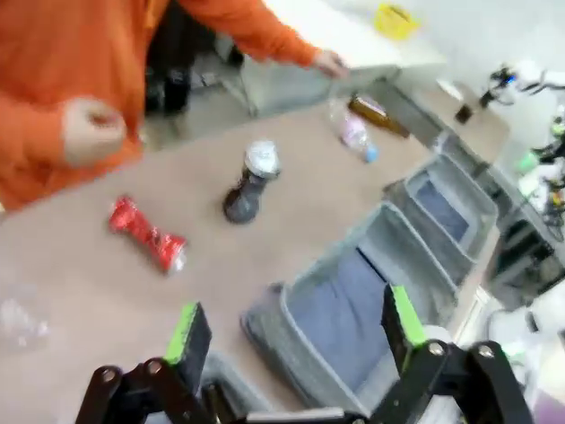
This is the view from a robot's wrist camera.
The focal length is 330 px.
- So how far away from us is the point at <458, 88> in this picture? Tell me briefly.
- The distance from the camera to the point at <458, 88> is 199.3cm.
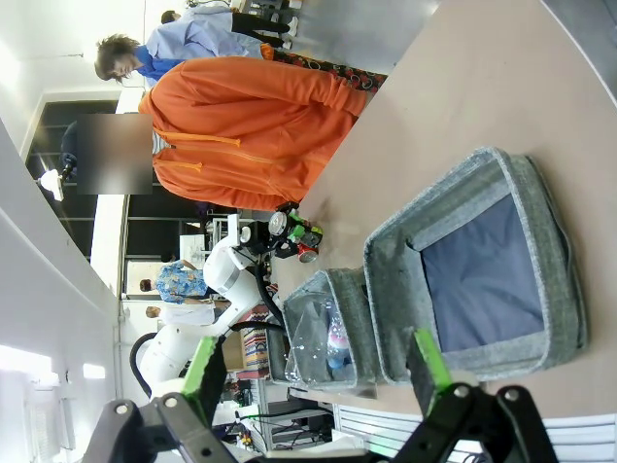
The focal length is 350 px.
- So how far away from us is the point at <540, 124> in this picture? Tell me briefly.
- The distance from the camera to the point at <540, 124> is 31.7cm.
